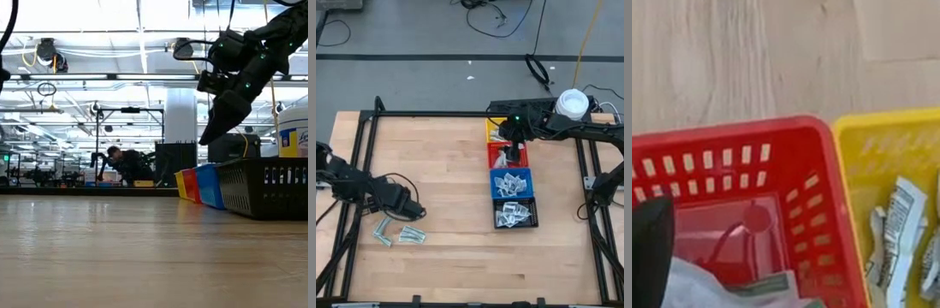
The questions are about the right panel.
[request] How far is the spot at 829,99 beyond the red bin at 656,178 as seen from the camera in inches? Leave out the unit.
[reply] 2.1
[request] Determine whether the spot at 838,299 is positioned at a distance of less than 3.9 in from the camera.
[reply] Nope
[request] Quick sanity check: the spot at 810,62 more than 5 in out from the camera?
[reply] Yep
